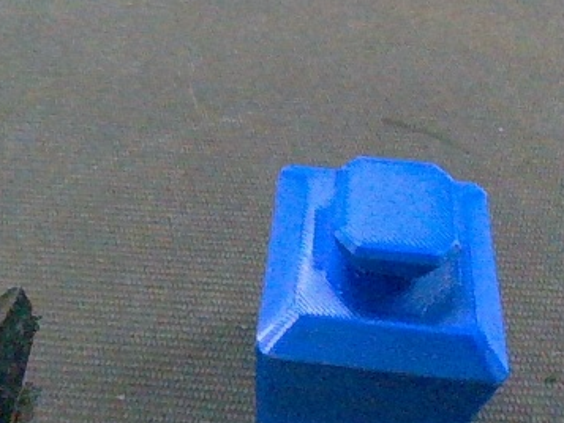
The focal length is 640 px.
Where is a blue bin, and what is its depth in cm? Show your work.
Pixel: (381, 341)
Opposite edges: (263, 302), (503, 332)
Span in the image = sqrt((503 - 263)^2 + (332 - 302)^2) = 242 px
Real span: about 4.2 cm
Distance = focal length * real span / span in the image = 640 * 4.2 / 242 = 11.1 cm
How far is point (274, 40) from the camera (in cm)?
30.4
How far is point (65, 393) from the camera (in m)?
0.186
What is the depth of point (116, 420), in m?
0.181
